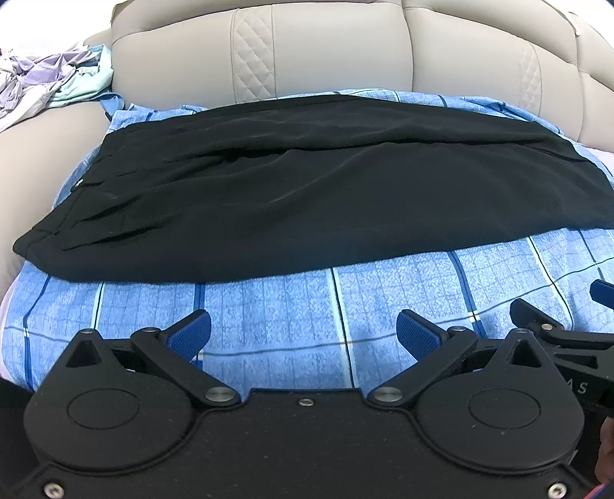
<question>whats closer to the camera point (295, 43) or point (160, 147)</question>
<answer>Point (160, 147)</answer>
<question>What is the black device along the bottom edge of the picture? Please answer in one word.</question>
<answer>Gripper</answer>
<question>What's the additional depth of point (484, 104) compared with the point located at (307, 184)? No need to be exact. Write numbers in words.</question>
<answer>Two hundred forty millimetres</answer>
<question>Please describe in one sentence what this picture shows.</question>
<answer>A dark garment lies spread out on a patterned cloth in front of padded, light-coloured upholstery, with black gripper parts visible along the lower edge.</answer>
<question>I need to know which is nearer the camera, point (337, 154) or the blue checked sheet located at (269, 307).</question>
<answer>The blue checked sheet located at (269, 307)</answer>
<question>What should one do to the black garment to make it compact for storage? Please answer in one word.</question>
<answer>Fold</answer>
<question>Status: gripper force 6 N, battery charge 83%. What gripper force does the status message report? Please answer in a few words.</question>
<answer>6 N</answer>
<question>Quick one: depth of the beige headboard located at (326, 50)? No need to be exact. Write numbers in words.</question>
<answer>Four hundred sixty-seven millimetres</answer>
